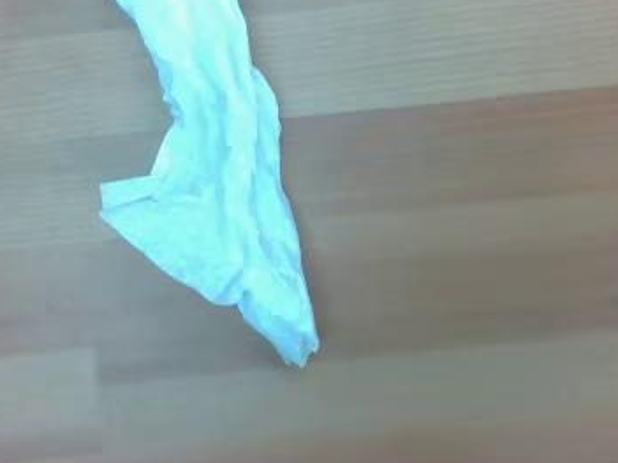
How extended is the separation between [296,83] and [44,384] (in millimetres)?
155

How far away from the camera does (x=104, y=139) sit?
0.414 meters

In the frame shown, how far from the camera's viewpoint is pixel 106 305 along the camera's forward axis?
418 mm

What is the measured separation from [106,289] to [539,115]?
185mm

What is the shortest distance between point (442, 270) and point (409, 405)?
0.055 m

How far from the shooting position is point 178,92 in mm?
402

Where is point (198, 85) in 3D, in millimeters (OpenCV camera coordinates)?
(-43, -56, 403)

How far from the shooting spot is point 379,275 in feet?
1.377

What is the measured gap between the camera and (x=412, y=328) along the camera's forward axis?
42.2 centimetres

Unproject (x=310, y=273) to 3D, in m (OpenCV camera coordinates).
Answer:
(0.001, 0.017, 0.419)

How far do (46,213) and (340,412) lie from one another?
141mm

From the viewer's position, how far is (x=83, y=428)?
16.60 inches

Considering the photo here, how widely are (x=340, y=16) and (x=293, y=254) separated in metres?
0.096

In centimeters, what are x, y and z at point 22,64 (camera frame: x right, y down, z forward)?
(-11.3, -6.6, 41.2)

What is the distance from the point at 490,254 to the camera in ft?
1.380

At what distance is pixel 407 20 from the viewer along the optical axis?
0.414 m

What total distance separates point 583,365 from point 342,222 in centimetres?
11.1

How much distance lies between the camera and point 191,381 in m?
0.421
